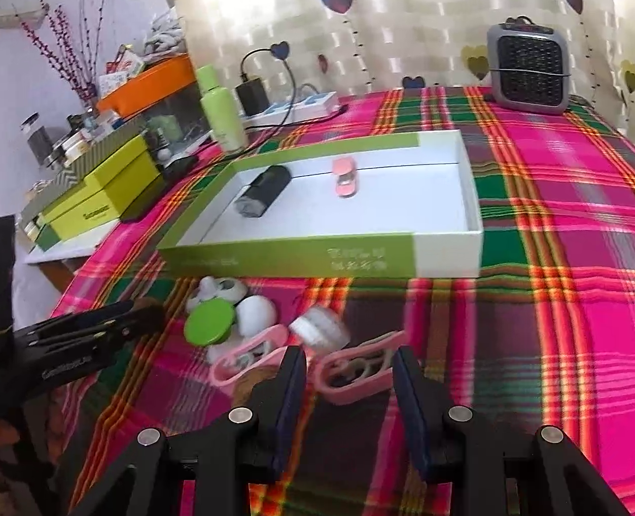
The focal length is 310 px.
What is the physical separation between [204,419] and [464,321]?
15.4 cm

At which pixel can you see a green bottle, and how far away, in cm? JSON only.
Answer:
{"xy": [220, 109], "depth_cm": 42.3}

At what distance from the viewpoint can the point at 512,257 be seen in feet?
0.553

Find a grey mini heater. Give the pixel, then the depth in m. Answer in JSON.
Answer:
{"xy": [531, 66], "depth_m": 0.282}

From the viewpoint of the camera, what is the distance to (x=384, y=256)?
0.176 meters

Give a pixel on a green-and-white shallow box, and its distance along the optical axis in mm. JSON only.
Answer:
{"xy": [298, 256], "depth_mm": 196}

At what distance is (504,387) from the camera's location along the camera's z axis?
11.6 centimetres

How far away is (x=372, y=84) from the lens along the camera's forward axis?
1.815 ft

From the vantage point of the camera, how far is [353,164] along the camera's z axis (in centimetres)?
26.8

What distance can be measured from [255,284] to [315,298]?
5.1 centimetres

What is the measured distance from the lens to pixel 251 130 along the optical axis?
537 millimetres

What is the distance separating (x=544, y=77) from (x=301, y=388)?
0.457m

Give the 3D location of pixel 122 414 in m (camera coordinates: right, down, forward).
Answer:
(-0.141, 0.106, 0.168)

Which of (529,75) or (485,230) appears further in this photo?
(529,75)

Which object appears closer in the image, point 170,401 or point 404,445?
point 404,445

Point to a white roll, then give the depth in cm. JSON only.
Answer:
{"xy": [320, 324], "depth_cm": 15.0}

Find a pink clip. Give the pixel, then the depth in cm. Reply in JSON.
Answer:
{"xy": [345, 178], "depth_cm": 26.6}

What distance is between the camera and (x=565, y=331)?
0.121 metres

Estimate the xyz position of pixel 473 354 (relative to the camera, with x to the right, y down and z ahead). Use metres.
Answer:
(0.077, 0.047, 0.135)

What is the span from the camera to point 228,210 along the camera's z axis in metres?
0.320

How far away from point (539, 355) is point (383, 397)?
3.22 inches

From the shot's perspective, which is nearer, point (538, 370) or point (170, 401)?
point (538, 370)

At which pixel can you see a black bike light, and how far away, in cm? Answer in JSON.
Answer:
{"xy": [261, 188], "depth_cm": 29.4}
